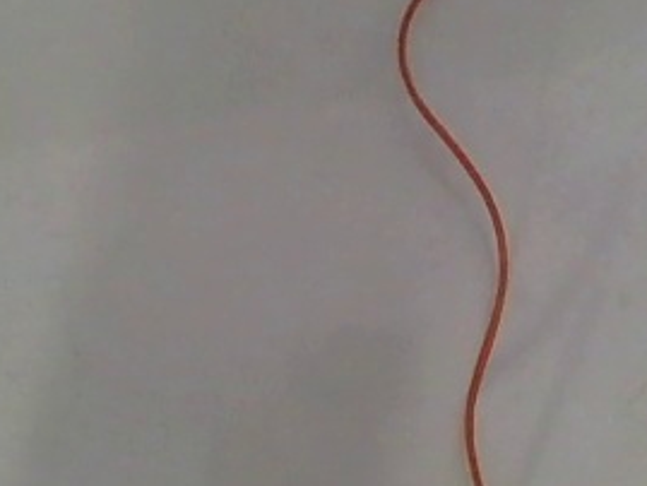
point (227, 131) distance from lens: 226 millimetres
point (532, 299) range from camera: 219 millimetres
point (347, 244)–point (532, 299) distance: 45 millimetres
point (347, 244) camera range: 222 millimetres
